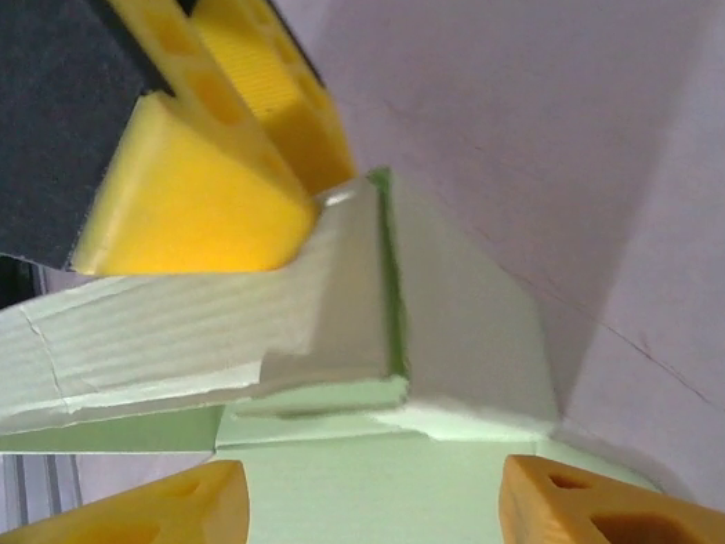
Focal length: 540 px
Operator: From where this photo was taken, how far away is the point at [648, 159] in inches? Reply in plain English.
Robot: I'd say 6.8 inches.
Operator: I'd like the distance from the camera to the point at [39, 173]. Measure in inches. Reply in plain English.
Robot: About 3.3 inches.
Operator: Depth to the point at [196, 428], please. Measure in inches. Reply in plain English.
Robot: It's roughly 9.0 inches from the lens.
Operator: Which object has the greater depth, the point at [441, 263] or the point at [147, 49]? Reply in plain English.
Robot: The point at [441, 263] is the farther one.
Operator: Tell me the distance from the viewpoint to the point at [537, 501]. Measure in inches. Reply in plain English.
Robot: Looks like 2.9 inches.
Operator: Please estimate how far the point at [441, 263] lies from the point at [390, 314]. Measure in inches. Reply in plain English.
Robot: About 1.0 inches apart.
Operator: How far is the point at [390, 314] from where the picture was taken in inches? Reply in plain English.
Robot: I'd estimate 3.6 inches.
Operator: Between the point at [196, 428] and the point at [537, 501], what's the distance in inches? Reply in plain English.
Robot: Around 7.3 inches.
